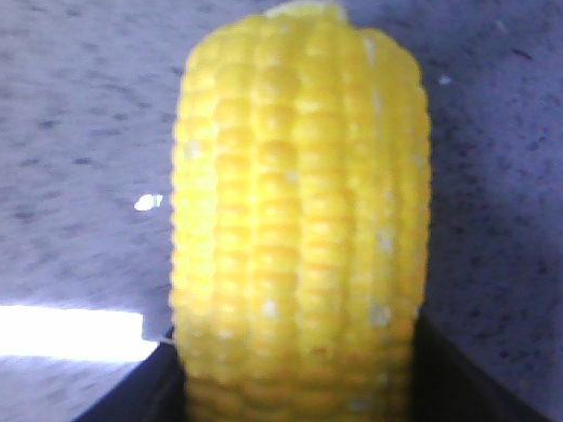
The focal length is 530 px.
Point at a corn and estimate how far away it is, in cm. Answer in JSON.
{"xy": [302, 170], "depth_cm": 8.6}
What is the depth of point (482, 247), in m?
0.161
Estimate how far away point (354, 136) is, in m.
0.088
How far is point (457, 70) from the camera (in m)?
0.159
